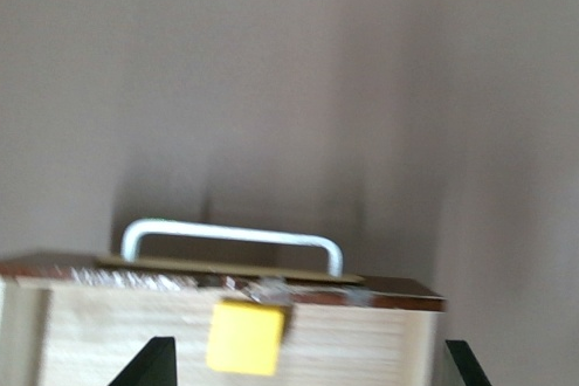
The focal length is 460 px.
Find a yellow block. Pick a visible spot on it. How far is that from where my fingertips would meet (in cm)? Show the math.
Where the fingertips would meet: pixel (310, 350), depth: about 16.4 cm
Yellow block: pixel (246, 329), depth: about 34.1 cm
Ahead = object depth - fingertip depth = 34.1 - 16.4 = 17.7 cm
Right of the fingertips: about -6.0 cm
Down from the fingertips: about 5.1 cm
Straight-line distance = sqrt(ahead^2 + right^2 + down^2) = sqrt(17.7^2 + (-6.0)^2 + 5.1^2) = 19.4 cm
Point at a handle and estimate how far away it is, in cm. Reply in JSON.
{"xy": [142, 227], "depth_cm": 44.6}
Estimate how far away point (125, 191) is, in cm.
48.1
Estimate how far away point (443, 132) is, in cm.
52.4
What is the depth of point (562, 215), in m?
0.546
